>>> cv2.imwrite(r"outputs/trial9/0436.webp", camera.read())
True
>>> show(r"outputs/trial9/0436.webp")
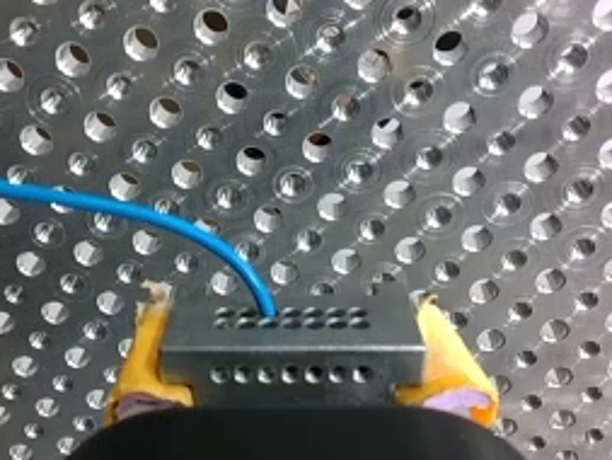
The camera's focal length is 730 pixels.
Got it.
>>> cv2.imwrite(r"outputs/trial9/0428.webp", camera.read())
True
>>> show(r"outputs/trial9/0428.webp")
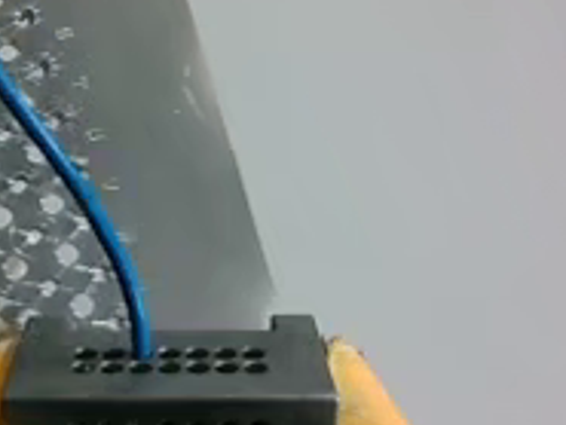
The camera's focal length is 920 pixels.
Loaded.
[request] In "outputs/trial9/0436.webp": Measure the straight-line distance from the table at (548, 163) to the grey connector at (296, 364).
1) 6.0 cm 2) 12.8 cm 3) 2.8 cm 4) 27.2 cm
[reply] 2
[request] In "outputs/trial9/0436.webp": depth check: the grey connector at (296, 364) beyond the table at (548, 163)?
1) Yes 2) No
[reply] 2
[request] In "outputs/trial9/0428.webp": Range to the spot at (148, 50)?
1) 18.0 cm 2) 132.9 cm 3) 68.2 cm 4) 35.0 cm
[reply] 4
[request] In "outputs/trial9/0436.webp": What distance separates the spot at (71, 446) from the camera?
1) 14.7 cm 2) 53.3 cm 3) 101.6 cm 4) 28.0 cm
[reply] 4
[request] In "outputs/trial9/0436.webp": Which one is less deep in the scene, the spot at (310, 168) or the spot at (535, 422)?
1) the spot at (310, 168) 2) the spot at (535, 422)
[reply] 1
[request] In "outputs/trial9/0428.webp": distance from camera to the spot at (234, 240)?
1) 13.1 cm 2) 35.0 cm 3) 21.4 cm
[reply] 2
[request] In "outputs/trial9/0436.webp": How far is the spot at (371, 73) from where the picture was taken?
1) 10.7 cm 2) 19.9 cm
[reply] 2
